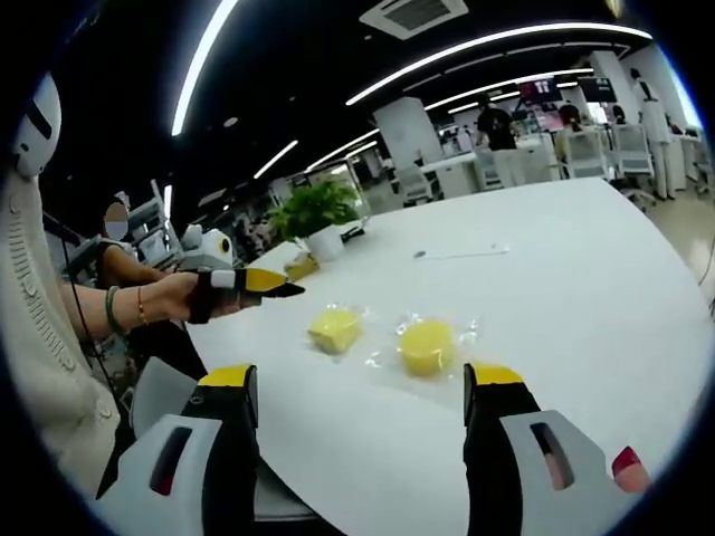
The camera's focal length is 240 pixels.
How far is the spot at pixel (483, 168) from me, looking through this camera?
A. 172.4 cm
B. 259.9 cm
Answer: B
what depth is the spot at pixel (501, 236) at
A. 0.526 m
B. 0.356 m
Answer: A
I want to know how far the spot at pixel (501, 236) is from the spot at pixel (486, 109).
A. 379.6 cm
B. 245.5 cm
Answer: B
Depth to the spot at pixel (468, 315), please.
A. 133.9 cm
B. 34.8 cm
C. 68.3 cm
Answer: B
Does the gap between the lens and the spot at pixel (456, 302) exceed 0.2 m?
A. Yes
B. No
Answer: A
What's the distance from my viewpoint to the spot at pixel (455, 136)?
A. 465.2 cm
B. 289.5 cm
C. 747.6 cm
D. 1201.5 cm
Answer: A
